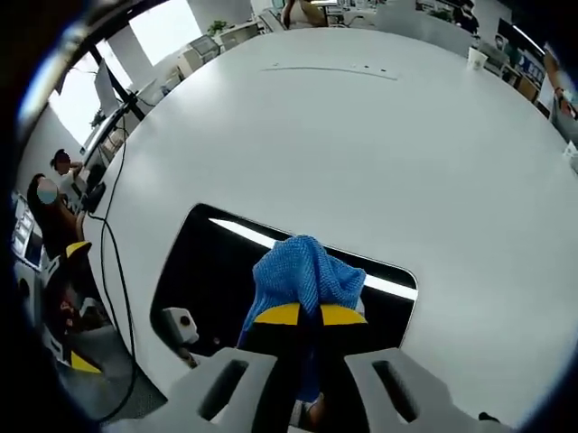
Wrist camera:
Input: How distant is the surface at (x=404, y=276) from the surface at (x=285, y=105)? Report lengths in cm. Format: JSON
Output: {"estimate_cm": 26.1}
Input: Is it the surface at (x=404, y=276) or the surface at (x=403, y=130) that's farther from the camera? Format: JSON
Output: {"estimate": "surface at (x=403, y=130)"}
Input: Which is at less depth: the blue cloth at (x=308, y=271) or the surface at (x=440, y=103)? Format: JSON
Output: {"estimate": "blue cloth at (x=308, y=271)"}
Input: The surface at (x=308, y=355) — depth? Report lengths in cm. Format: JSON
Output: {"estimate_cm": 8.9}
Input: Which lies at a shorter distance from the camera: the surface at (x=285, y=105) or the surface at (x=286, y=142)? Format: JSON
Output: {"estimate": "surface at (x=286, y=142)"}
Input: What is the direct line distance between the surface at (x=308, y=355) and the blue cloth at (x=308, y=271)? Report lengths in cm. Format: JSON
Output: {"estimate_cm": 5.3}
